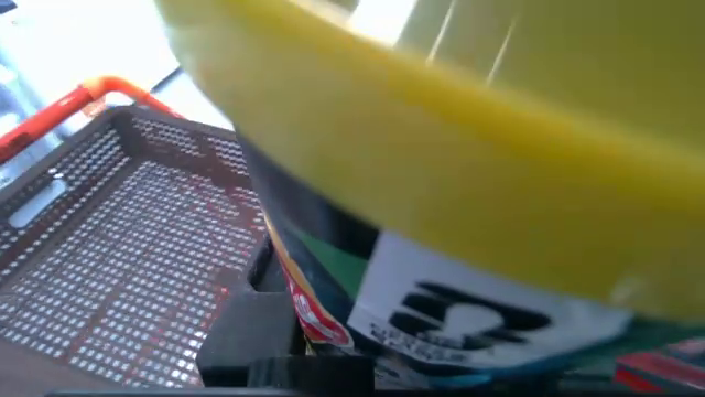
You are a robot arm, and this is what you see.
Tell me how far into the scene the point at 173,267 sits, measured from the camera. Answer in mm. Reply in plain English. That's 443 mm.
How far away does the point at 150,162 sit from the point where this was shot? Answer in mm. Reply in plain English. Maybe 515 mm.
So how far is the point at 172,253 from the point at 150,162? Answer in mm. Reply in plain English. Roughly 150 mm.
